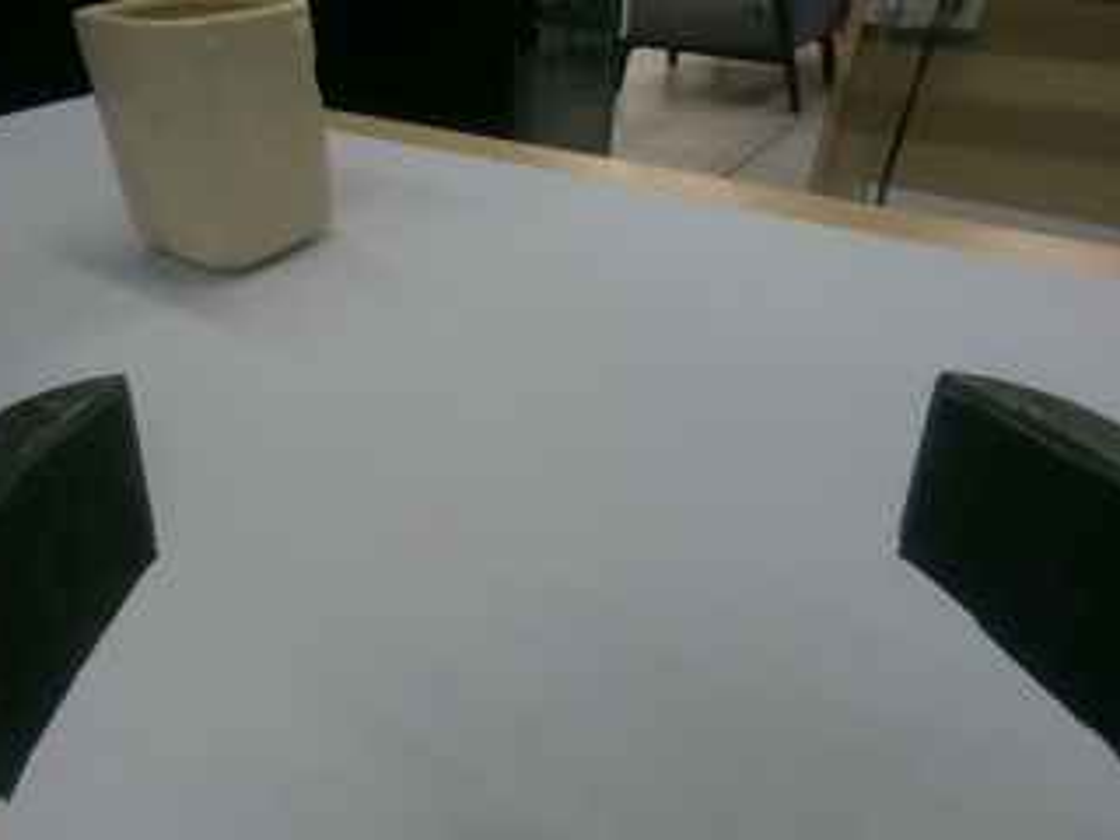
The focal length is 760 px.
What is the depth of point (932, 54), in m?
1.275
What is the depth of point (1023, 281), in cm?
33.3
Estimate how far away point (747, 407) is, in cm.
26.4
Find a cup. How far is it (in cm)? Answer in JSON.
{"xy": [197, 61], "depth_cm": 30.0}
